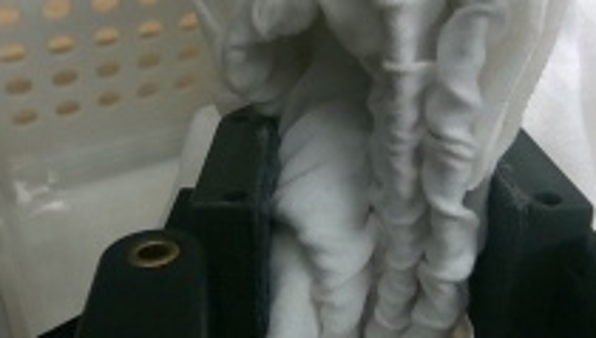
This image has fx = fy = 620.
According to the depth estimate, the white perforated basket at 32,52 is 20 centimeters from the camera.
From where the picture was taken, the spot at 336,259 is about 9 centimeters away.
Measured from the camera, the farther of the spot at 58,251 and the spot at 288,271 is the spot at 58,251.
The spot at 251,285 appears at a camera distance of 8 centimeters.
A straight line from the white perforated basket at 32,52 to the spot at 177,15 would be 5 centimeters long.
